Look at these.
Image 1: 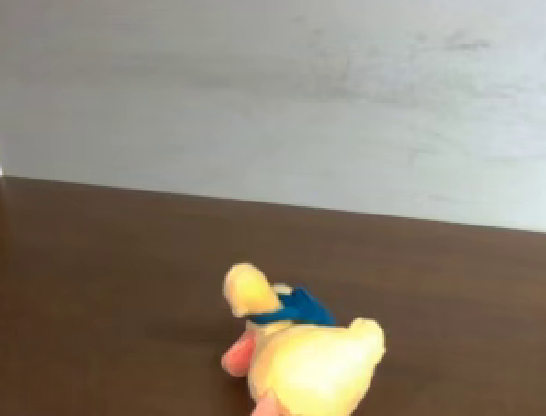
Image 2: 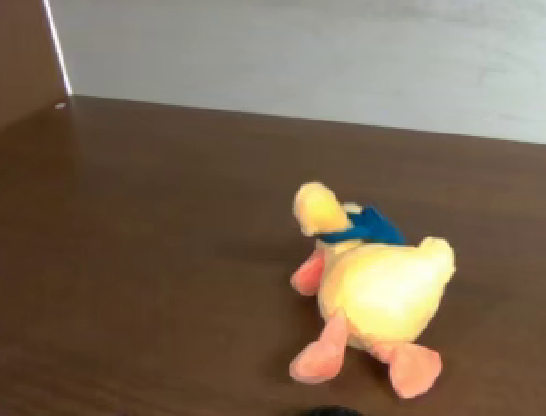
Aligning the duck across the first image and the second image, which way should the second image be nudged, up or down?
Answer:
down
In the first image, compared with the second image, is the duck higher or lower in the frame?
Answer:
lower
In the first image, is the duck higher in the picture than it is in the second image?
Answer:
no
